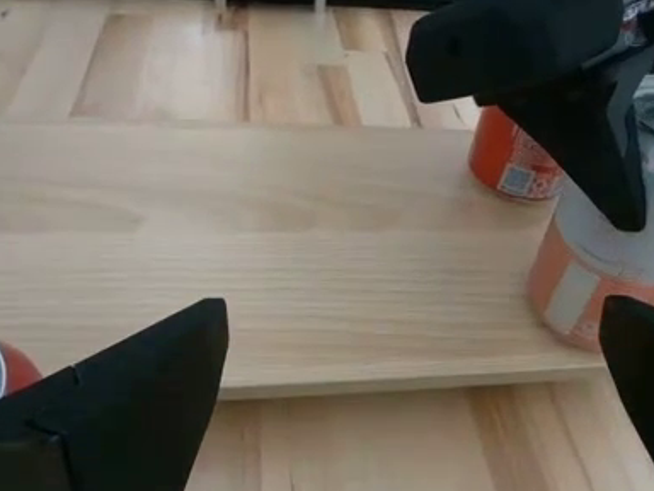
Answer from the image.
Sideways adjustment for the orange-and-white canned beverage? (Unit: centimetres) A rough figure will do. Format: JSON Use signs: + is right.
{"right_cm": 10}

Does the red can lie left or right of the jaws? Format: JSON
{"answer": "right"}

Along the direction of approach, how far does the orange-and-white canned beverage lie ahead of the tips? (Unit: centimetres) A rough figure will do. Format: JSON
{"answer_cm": 12}

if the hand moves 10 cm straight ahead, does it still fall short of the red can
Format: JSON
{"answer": true}

